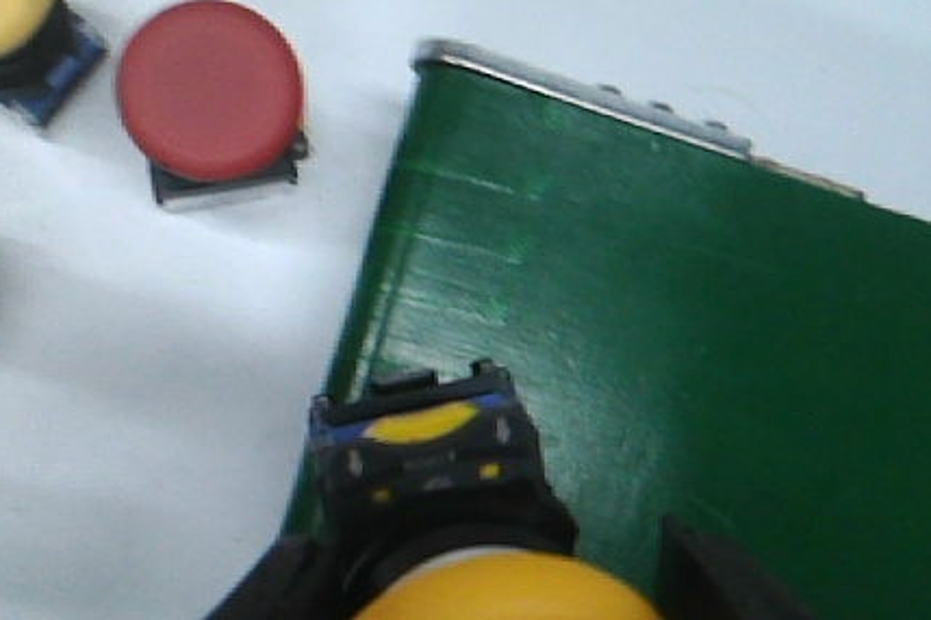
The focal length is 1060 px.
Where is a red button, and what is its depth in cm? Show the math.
Position in the image: (211, 87)
Opposite edges: (118, 91), (302, 91)
Span in the image = 302 - 118 = 184 px
Actual span ~ 3.7 cm
Depth = focal length * actual span / span in the image = 1060 * 3.7 / 184 = 21.3 cm
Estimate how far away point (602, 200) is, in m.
0.24
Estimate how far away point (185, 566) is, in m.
0.29
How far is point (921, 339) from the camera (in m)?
0.26
